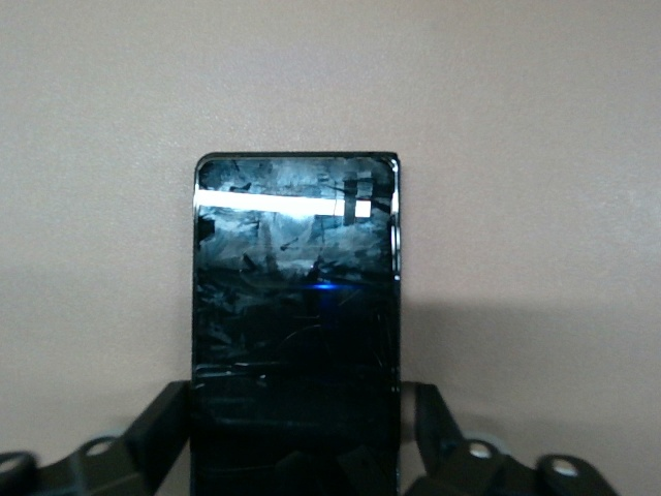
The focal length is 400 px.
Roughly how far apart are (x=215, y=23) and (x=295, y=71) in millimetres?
37

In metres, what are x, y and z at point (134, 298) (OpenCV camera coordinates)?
(-0.075, 0.018, 0.151)

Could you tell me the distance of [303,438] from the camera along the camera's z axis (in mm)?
137

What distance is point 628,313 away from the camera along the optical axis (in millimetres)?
150

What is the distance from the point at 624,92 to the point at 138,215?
192 mm

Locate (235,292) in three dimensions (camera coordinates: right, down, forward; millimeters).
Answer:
(-34, 15, 140)

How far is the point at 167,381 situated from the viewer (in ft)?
0.494

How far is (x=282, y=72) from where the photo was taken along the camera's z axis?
15.3 cm

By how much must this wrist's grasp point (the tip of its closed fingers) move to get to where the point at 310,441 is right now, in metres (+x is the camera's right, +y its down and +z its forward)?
(0.003, 0.006, -0.027)

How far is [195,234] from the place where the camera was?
0.141 meters

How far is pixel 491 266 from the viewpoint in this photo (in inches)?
5.93

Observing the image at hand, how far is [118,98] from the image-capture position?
15.3cm

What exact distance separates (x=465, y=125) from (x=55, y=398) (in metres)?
0.188

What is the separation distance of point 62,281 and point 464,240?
6.06 inches

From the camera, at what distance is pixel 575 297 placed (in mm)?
150

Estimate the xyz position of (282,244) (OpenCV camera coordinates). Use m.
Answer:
(-0.018, -0.002, 0.140)

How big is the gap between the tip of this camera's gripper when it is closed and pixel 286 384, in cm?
2.9

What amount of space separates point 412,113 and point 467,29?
0.039m

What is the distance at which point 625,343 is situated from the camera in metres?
0.150

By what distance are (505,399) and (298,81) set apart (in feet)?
0.472

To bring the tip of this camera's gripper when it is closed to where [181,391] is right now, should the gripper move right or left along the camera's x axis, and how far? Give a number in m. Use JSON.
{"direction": "left", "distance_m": 0.043}

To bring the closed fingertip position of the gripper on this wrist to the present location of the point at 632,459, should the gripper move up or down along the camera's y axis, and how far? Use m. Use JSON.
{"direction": "down", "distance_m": 0.019}
